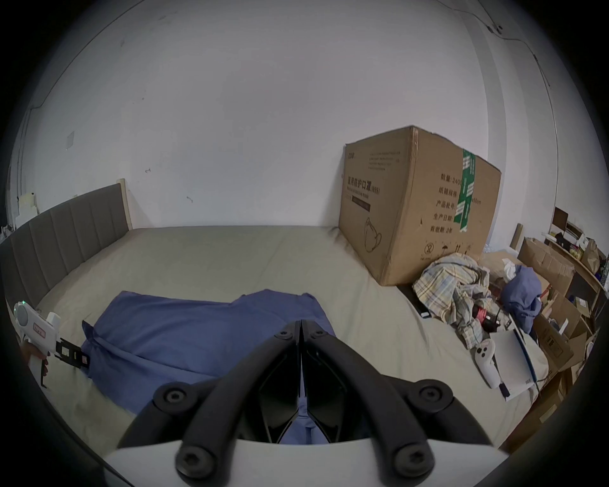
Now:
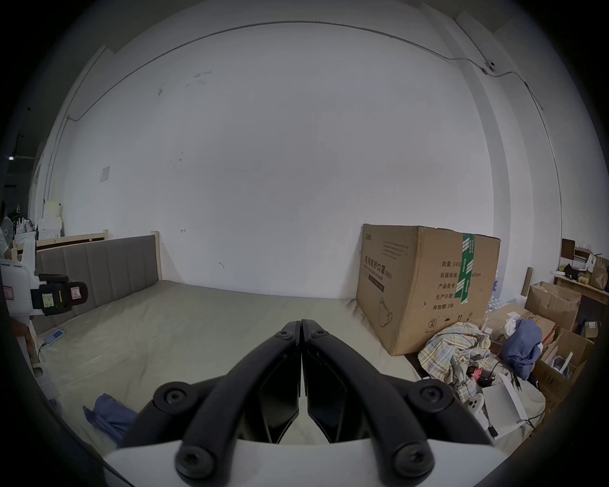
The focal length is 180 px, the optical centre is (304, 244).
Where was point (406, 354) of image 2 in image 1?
[399, 284]
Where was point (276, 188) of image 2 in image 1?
[246, 108]
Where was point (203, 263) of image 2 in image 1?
[171, 201]
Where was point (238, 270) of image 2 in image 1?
[207, 203]
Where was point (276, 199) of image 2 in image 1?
[245, 119]
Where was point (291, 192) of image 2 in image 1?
[263, 111]
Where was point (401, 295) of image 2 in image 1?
[392, 211]
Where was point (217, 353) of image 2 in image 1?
[178, 291]
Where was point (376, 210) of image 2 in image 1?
[361, 130]
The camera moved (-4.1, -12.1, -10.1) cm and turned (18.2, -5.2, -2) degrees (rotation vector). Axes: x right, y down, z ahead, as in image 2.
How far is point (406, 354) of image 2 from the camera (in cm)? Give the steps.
In image 1: (399, 284)
Lens distortion: too large to triangulate
Depth ≈ 54.7 cm
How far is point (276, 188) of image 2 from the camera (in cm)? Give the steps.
In image 1: (246, 108)
Lens distortion: too large to triangulate
Depth ≈ 108.7 cm
